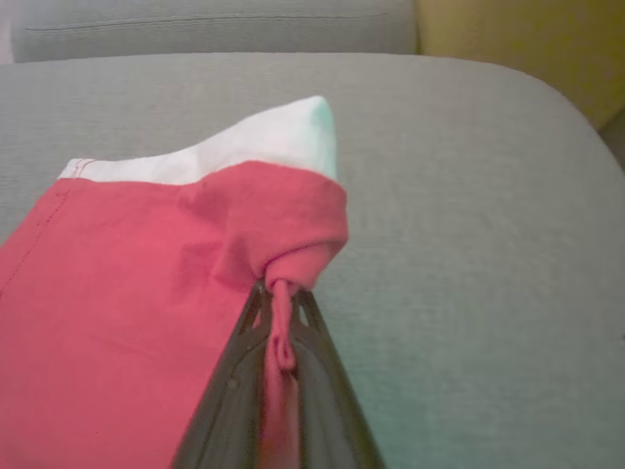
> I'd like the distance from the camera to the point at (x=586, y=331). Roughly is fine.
19 cm
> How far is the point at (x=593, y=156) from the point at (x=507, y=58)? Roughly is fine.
19 cm
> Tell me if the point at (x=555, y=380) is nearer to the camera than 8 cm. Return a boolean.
false
